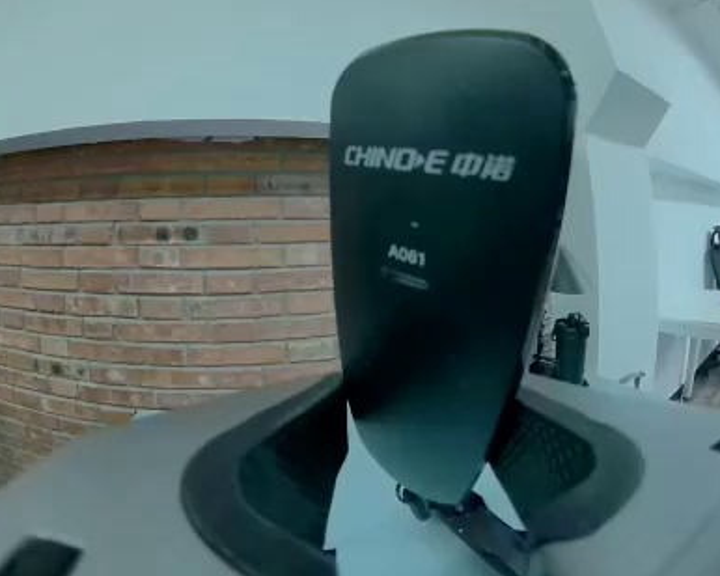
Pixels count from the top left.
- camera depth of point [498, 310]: 6.0 cm.
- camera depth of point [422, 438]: 9.9 cm.
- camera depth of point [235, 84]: 48.5 cm.
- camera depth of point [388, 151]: 6.4 cm.
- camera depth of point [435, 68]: 4.9 cm.
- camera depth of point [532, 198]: 4.6 cm.
